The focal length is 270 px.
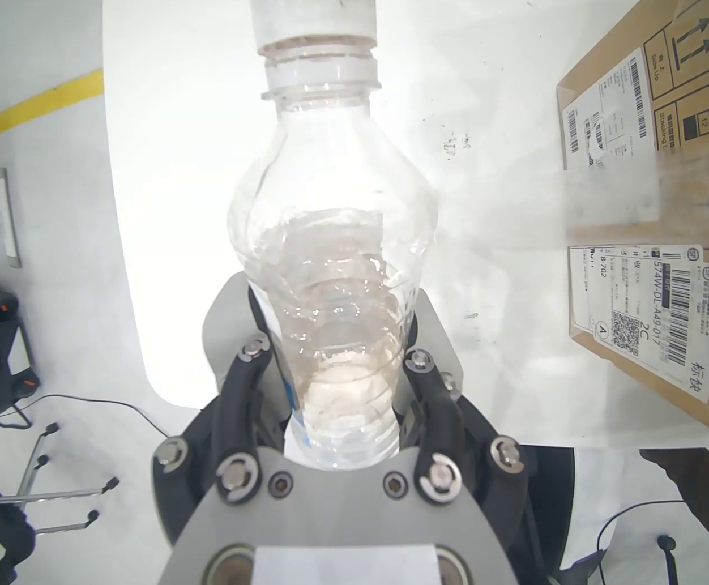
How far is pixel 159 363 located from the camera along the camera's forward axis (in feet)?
1.19

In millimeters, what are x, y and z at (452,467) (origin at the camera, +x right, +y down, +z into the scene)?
(23, 40, 61)

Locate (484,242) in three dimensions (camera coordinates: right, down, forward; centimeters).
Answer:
(12.7, -4.9, 26.7)

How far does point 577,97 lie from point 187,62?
0.38 meters

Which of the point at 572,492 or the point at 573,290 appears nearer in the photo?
the point at 573,290

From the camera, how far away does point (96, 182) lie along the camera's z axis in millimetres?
1014

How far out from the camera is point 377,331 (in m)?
0.10

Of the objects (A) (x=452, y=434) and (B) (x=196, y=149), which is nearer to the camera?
(A) (x=452, y=434)

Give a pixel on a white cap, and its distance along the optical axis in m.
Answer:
[315,16], 0.063 m

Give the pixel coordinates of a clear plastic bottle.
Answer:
(329, 219)

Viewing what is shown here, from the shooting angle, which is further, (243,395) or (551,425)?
(551,425)

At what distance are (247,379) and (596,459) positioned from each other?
812 mm

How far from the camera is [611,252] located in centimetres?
19.7

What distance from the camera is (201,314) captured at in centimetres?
33.4

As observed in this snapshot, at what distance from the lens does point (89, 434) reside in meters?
1.28

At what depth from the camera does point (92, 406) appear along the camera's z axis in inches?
49.03

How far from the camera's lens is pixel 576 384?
0.916ft

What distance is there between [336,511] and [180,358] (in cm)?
38.6

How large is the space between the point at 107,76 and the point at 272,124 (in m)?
0.23
